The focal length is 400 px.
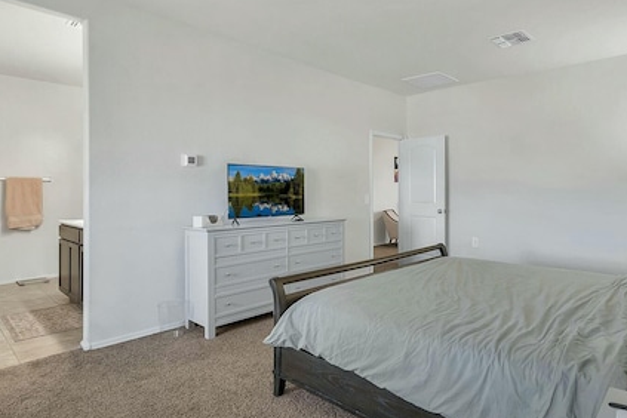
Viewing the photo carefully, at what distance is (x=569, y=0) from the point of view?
275cm

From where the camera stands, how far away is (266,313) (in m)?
4.04

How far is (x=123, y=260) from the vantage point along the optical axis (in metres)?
3.58

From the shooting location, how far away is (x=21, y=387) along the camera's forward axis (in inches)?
113

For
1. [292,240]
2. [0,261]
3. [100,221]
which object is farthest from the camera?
[0,261]

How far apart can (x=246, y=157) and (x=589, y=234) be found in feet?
12.8

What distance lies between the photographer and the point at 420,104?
5.86 meters

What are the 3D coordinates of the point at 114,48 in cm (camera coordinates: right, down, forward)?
(-156, -131, 347)

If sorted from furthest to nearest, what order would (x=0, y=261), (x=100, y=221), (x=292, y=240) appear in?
(x=0, y=261)
(x=292, y=240)
(x=100, y=221)

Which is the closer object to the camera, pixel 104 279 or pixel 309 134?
pixel 104 279

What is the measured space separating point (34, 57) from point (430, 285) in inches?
197

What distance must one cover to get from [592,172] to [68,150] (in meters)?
7.00

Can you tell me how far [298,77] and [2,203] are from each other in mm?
4198

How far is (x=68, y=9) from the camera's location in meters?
3.25

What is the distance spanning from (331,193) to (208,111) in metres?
1.82

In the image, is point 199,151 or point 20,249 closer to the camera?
point 199,151

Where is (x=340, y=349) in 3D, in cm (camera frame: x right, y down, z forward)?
(15, 70, 208)

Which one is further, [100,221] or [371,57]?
[371,57]

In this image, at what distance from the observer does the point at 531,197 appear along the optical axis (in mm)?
4660

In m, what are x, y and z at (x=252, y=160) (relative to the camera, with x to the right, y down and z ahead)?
(-0.60, -0.52, 4.37)

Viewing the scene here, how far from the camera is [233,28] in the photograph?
3.81m

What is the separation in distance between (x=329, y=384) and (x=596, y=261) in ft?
12.0

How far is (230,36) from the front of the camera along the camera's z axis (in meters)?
4.02
